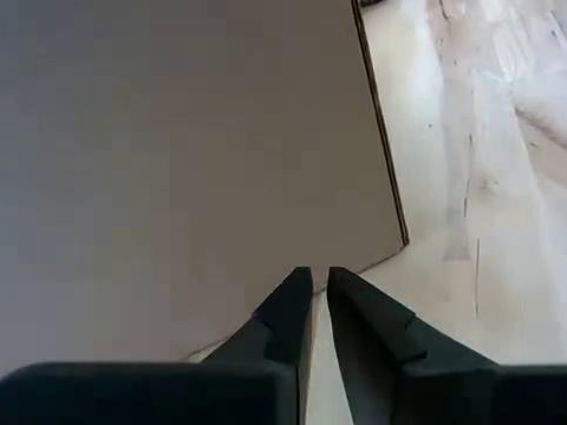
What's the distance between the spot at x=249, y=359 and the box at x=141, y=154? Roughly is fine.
10cm
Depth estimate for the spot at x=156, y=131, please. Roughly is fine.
About 13cm from the camera.
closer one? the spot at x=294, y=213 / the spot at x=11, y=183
The spot at x=11, y=183 is closest.
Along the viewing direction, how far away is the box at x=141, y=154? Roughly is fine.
Estimated at 13cm.
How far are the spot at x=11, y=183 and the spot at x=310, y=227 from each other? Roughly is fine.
Roughly 12cm.
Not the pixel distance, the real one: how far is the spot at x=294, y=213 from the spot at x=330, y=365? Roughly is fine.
I'd say 10cm.
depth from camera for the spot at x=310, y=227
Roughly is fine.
About 19cm from the camera.
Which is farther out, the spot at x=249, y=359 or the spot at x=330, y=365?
The spot at x=330, y=365 is farther.
